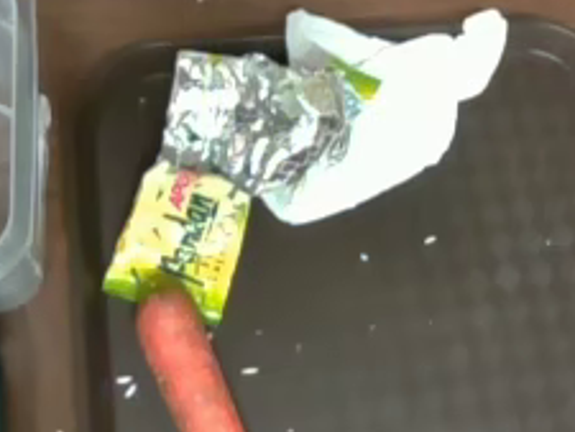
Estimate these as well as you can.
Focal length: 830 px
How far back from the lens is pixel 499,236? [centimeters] 42.6 cm.
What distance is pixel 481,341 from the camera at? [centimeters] 40.7 cm.
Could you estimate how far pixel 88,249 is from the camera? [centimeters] 40.0 cm.
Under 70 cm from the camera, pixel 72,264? Yes.
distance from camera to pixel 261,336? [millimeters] 398 mm.
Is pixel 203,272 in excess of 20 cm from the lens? Yes.
